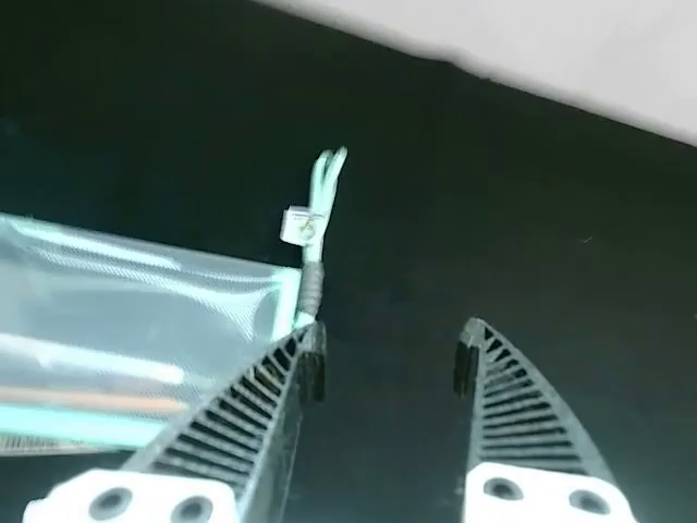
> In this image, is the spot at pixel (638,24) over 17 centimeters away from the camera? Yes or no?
Yes
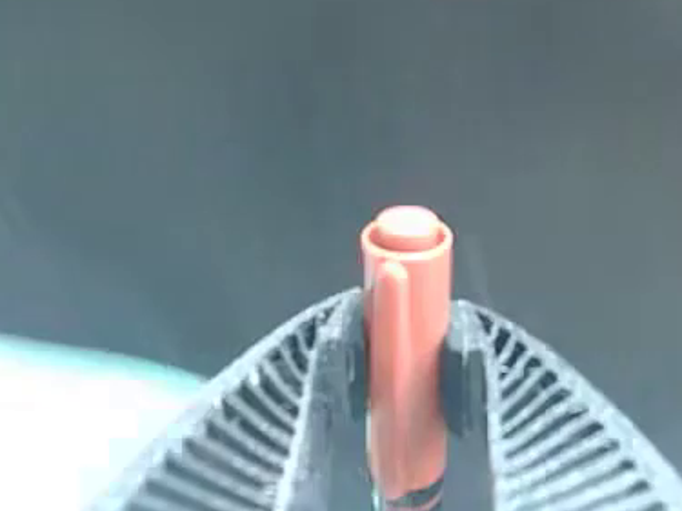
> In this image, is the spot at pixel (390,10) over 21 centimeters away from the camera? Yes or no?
Yes
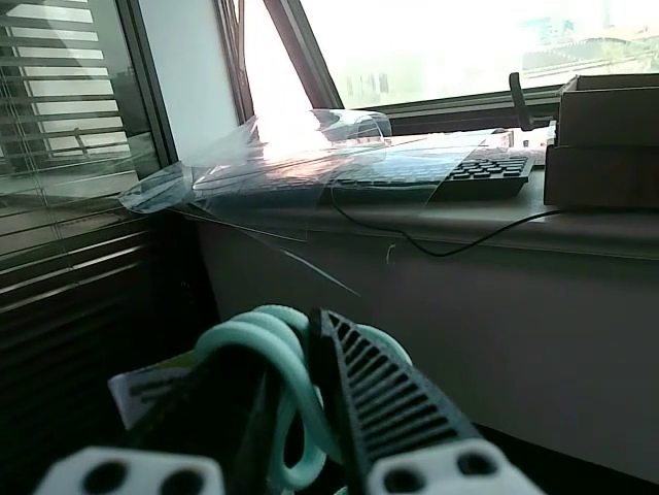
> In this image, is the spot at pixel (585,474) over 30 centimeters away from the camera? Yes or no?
Yes
